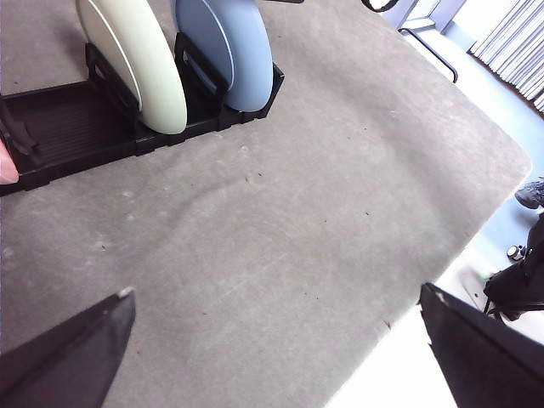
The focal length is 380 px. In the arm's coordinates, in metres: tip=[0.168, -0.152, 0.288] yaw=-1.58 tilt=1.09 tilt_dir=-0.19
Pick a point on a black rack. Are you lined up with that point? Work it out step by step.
Black rack: at (63, 131)
Where the gripper would land if lowered straight down: below the picture
Offset right in the picture ≈ -0.176 m
Offset up in the picture ≈ 0.293 m
Picture right, in the arm's axes = (cos(yaw), sin(yaw)) = (cos(-1.58), sin(-1.58)) = (-0.009, -1.000)
Picture up, in the arm's axes = (-sin(yaw), cos(yaw)) = (1.000, -0.009)
Move = offset right · picture right + offset up · picture up = -0.176 · (-0.009, -1.000) + 0.293 · (1.000, -0.009) = (0.295, 0.173) m
Target = tip + move = (0.168, -0.152) + (0.295, 0.173) = (0.463, 0.021) m
Distance to move = √(0.295² + 0.173²) = 0.342 m
Lined up (within 0.02 m)? 0.342 ≥ 0.02, so no
